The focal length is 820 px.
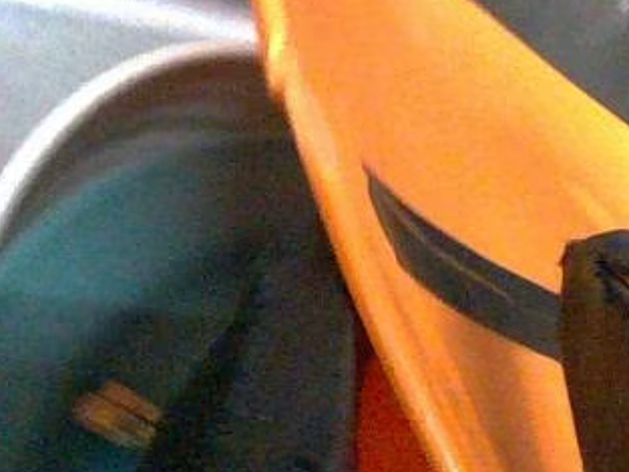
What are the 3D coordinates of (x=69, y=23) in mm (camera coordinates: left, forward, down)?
(86, 291, -75)

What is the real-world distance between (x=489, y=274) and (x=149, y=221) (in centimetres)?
7.9

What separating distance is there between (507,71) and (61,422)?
0.126 meters

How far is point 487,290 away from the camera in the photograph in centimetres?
13.0

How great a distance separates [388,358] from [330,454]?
0.017 m

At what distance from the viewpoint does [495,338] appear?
122mm

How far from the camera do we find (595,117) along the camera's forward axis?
22.4 centimetres

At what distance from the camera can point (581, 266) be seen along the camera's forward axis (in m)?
0.090

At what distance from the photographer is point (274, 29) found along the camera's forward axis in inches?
3.75

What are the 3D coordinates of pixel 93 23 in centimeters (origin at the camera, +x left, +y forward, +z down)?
(7.9, 29.5, -7.7)

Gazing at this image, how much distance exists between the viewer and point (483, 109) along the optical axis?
178 mm

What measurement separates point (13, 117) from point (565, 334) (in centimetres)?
21.5

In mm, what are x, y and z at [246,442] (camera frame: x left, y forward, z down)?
(5, 64, 16)

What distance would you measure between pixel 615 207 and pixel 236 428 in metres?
0.172

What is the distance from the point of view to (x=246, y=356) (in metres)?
0.070

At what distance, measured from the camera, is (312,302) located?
75mm

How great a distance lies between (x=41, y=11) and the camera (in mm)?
288
